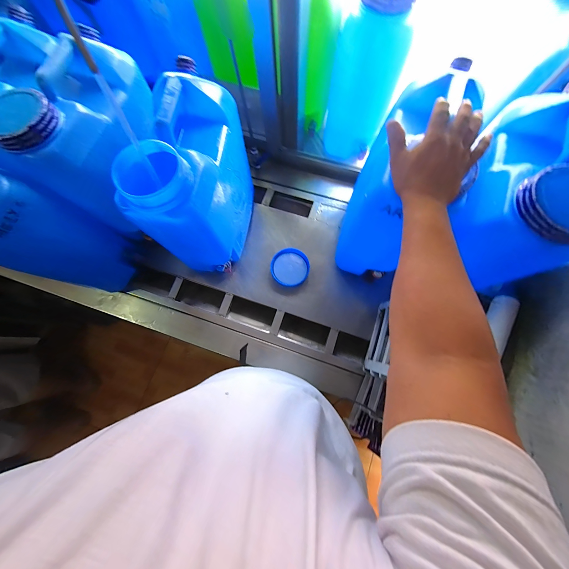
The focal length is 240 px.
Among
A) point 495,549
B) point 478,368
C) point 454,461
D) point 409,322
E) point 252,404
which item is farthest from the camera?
point 252,404

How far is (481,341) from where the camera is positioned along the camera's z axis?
207mm

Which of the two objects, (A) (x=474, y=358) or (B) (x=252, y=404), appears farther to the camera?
(B) (x=252, y=404)

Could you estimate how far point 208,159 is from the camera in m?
0.47

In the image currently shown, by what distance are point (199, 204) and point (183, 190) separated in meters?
0.04

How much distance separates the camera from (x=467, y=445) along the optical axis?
0.16 meters

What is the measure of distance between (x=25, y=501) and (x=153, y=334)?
4.123 ft

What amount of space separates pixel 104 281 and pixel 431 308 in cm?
79.4

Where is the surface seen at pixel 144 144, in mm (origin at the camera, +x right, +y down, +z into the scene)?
(-245, -244, 419)

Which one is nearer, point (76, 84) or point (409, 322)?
point (409, 322)

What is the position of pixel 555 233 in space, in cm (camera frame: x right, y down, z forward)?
(39.4, -7.4, 34.9)

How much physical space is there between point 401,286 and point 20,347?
50.72 inches

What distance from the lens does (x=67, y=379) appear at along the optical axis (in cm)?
121.1

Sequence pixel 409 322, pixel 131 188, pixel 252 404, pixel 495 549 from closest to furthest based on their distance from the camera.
pixel 495 549 → pixel 409 322 → pixel 252 404 → pixel 131 188

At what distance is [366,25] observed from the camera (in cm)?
49.8

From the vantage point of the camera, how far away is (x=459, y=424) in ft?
0.56

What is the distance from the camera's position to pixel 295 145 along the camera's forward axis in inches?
31.69

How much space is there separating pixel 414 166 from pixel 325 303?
0.47m

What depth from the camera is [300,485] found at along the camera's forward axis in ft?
0.62

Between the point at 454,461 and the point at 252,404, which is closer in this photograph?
the point at 454,461

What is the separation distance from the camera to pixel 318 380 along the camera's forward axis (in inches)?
28.45

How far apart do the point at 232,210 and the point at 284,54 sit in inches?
15.25

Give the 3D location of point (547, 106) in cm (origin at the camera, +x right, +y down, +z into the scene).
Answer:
(46.5, -31.5, 42.4)
